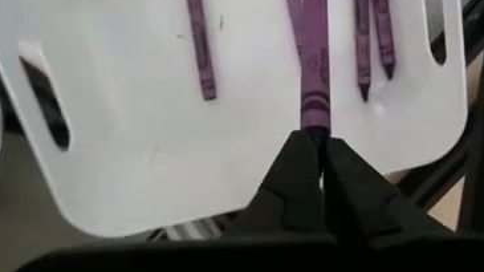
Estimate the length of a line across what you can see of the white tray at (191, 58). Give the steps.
True span ≈ 19.3 cm
Edges: (11, 97), (459, 1)
Apparent span = √((459 − 11)² + (97 − 1)²) = 458 px
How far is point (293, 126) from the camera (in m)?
0.269
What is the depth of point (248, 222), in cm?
6.2
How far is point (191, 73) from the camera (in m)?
0.256
